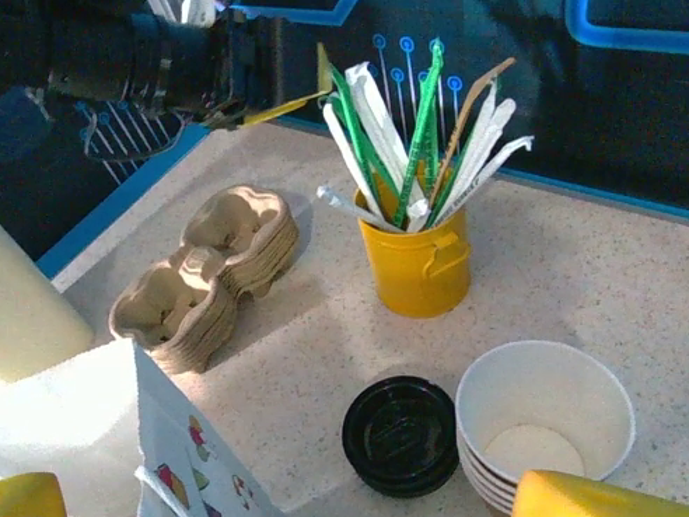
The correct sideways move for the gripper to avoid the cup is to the left.
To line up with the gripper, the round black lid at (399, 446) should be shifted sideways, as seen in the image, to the left.
